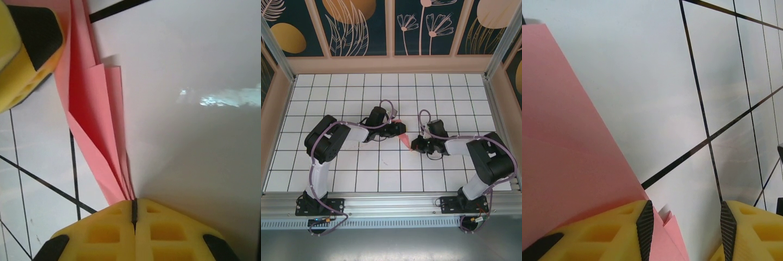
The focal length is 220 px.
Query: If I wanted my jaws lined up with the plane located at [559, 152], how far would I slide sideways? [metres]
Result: 0.046 metres left
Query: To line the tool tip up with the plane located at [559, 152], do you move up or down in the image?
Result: up
